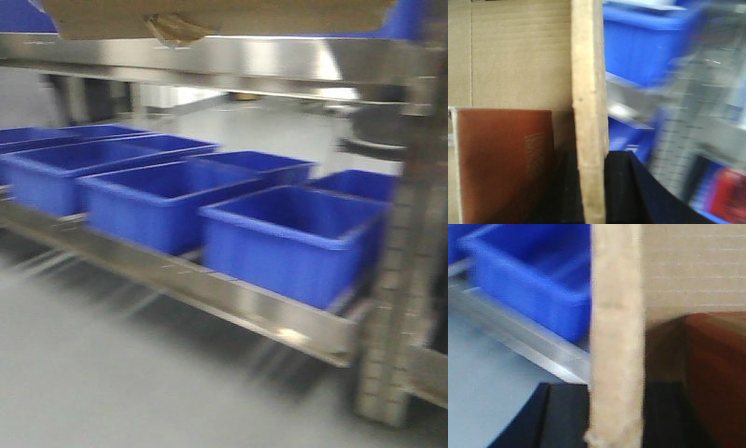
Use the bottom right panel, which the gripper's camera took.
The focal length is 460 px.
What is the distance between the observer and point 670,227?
9.79 inches

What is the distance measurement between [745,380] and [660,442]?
0.05 m

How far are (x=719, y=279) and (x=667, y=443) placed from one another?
173mm

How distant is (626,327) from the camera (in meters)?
0.08

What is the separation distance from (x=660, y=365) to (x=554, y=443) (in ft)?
0.52

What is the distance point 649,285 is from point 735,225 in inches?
2.33

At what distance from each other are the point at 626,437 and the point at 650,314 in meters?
0.17

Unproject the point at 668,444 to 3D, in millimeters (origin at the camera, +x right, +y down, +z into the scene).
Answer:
(13, 19, 85)

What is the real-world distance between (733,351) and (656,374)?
10.7cm

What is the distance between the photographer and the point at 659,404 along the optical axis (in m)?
0.10

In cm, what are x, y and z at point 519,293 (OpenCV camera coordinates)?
(-18.6, -10.1, 109.8)

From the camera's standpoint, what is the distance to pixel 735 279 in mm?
247

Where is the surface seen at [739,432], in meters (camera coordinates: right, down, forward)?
(0.044, 0.029, 0.146)

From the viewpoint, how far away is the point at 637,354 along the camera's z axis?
0.08 m

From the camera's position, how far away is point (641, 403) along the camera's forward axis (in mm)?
86

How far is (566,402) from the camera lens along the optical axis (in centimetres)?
10.0

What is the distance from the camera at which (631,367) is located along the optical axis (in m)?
0.08

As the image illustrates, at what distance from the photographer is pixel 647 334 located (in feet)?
0.82
